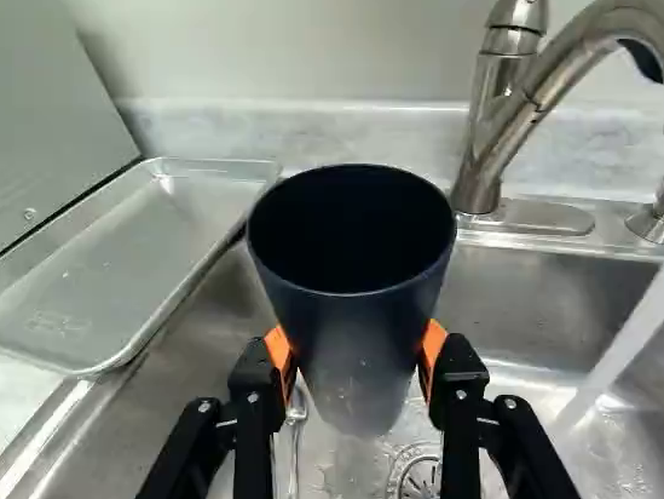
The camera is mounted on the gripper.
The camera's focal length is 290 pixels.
Question: From where the camera stands, is the spoon at pixel (293, 466) or the faucet at pixel (616, 32) closer?
Answer: The faucet

Question: From where the camera stands, is the shallow metal tray at pixel (115, 267) or the spot at (344, 127) closer?
Answer: The shallow metal tray at pixel (115, 267)

Question: From where the camera stands, is the spot at (276, 119) or the drain at pixel (419, 494) closer?
Answer: The drain at pixel (419, 494)

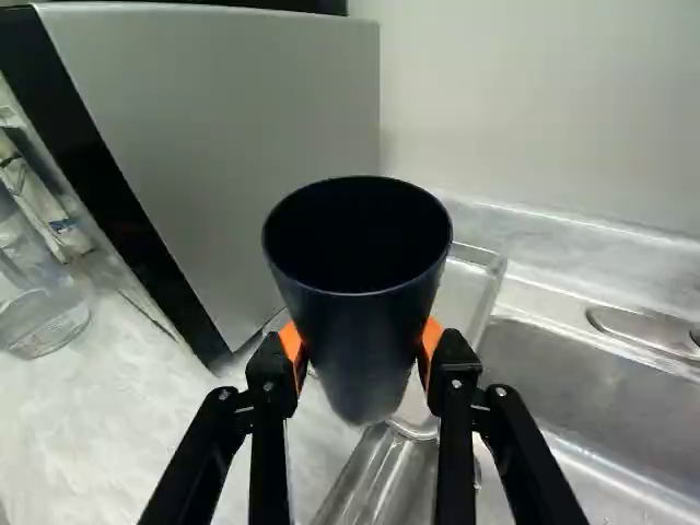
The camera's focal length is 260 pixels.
Question: From where the camera stands, is the spot at (604, 338) or the spot at (273, 462) closer?
Answer: The spot at (273, 462)

Question: From where the camera stands, is the spot at (652, 257) or the spot at (387, 133) closer?
Answer: The spot at (652, 257)

Question: From where the camera stands, is the spot at (559, 238) or the spot at (123, 476) closer?
Answer: The spot at (123, 476)

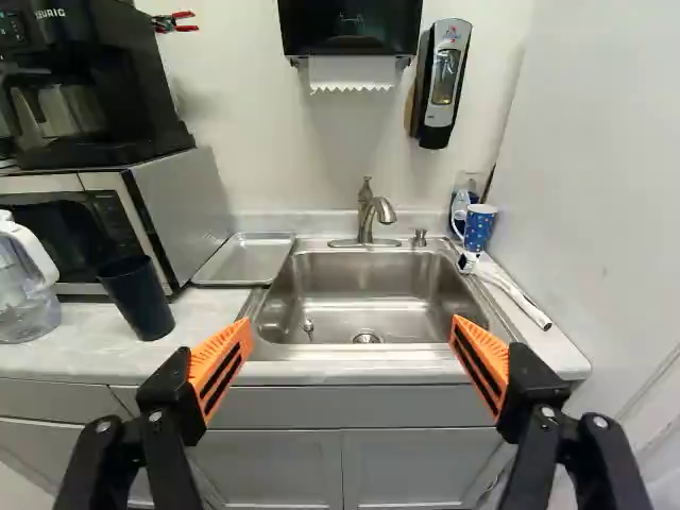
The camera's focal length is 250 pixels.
Question: From where the camera stands, is the spot at (162, 407) or the faucet at pixel (368, 219) closer?
Answer: The spot at (162, 407)

Question: From where the camera stands, is the polka-dot mug at pixel (479, 230) or the spot at (520, 493) closer?
Answer: The spot at (520, 493)

Question: From where the camera stands, is the sink at pixel (368, 351) or the metal tray at pixel (247, 259) closer?
Answer: The sink

